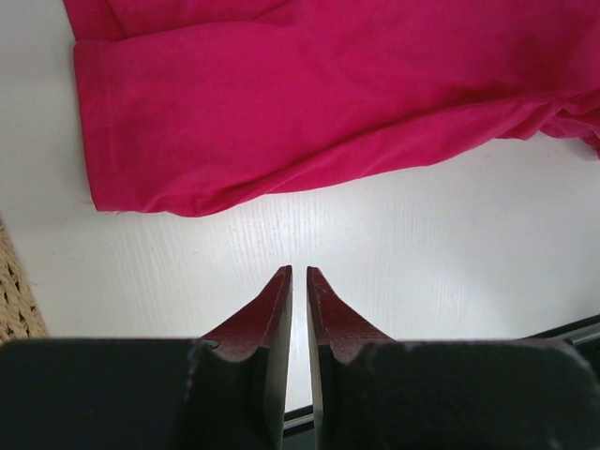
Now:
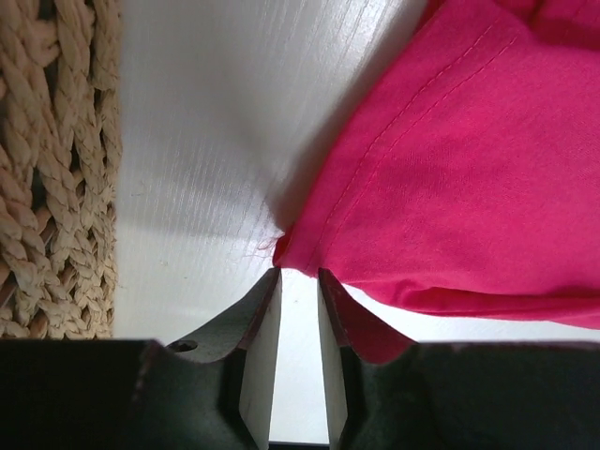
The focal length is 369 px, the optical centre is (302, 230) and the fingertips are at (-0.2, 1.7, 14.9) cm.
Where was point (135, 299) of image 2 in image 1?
[50, 293]
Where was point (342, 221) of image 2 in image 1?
[116, 165]
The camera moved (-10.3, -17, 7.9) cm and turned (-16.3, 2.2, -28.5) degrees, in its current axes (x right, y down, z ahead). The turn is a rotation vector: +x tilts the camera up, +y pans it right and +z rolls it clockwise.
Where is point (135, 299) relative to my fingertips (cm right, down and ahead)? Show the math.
In image 1: (50, 293)
Lens distortion: small
With the camera's turn undone = (50, 293) rotated by (16.3, -2.2, 28.5) degrees = (45, 51)
Disparity in y = 51 − 299 = -248 px
Pixels from centre = 51 − 230 = -179 px
Depth = (focal length × move down − pixels from centre × move ahead) ÷ disparity = (369 × (-17) − (-179) × 7.9) ÷ (-248) = (-6273 − (-1414.1)) ÷ (-248) = -4858.9 ÷ (-248) = 19.6 cm
Right of the camera = (x − centre x) × depth ÷ focal length = (135 − 302) × 19.6 ÷ 369 = -8.9 cm
Down from the camera = (y − centre y) × depth ÷ focal length = (299 − 230) × 19.6 ÷ 369 = 3.7 cm
Offset = (right, down, depth) − fingertips = (-8.9, 3.7, 19.6) − (-0.2, 1.7, 14.9) = (-8.7, 2.0, 4.7) cm
Between the fingers? no
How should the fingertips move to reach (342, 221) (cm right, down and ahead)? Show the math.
In image 1: (116, 165)
Lens distortion: small
With the camera's turn undone = (116, 165) rotated by (16.3, -2.2, 28.5) degrees = (162, -53)
Disparity in y = -53 − 221 = -274 px
Pixels from centre = -53 − 230 = -283 px
Depth = (focal length × move down − pixels from centre × move ahead) ÷ disparity = (369 × (-17) − (-283) × 7.9) ÷ (-274) = (-6273 − (-2235.7)) ÷ (-274) = -4037.3 ÷ (-274) = 14.7 cm
Right of the camera = (x − centre x) × depth ÷ focal length = (342 − 302) × 14.7 ÷ 369 = 1.6 cm
Down from the camera = (y − centre y) × depth ÷ focal length = (221 − 230) × 14.7 ÷ 369 = -0.4 cm
Offset = (right, down, depth) − fingertips = (1.6, -0.4, 14.7) − (-0.2, 1.7, 14.9) = (1.8, -2.1, -0.2) cm
Between the fingers? maybe
